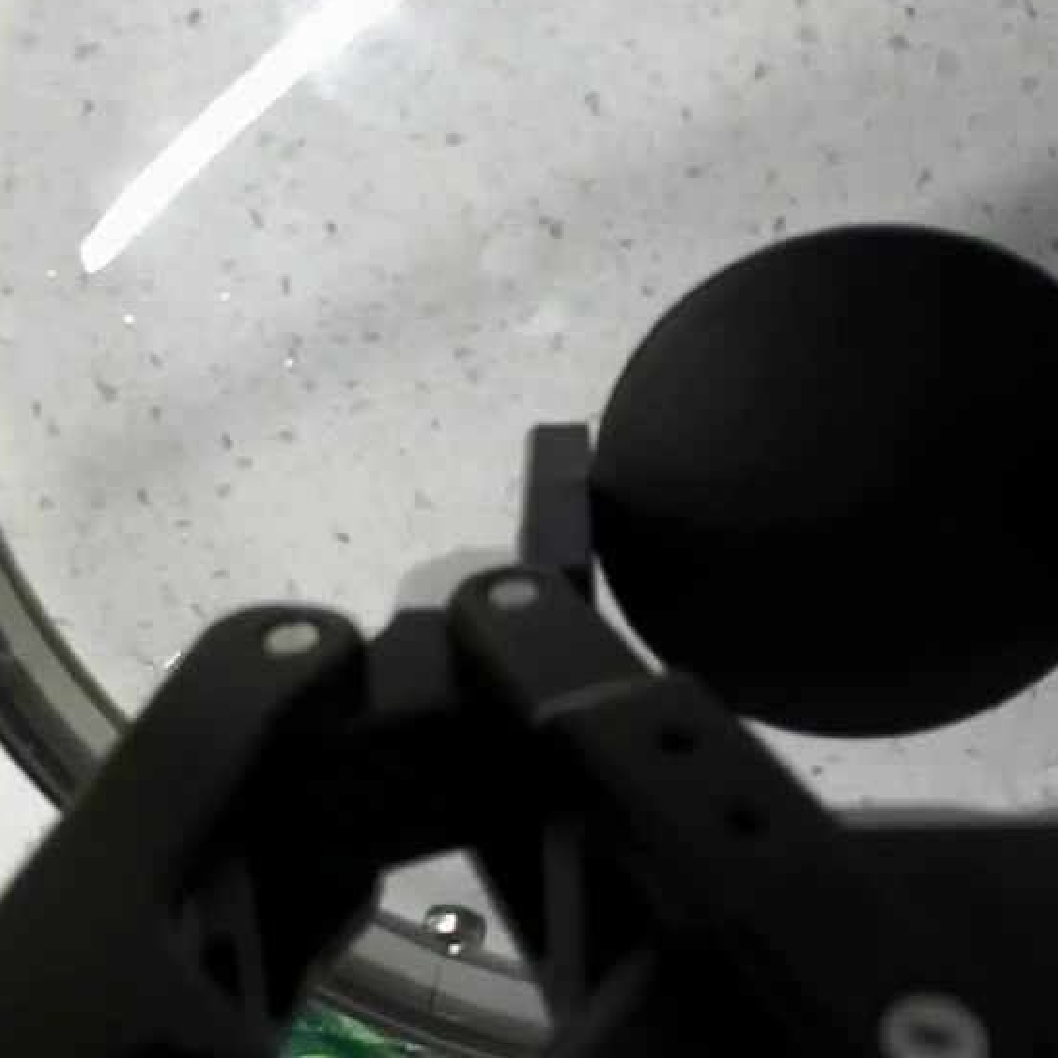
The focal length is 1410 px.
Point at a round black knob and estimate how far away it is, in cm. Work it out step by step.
Position in the image: (873, 437)
Edges: (860, 228), (884, 733)
Size in the image = √((884 − 860)² + (733 − 228)²) = 506 px
Actual size ≈ 5.3 cm
Distance = focal length × actual size ÷ size in the image = 1410 × 5.3 ÷ 506 = 14.8 cm
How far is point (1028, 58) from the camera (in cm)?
20.3
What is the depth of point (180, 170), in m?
0.222
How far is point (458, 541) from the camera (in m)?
0.238
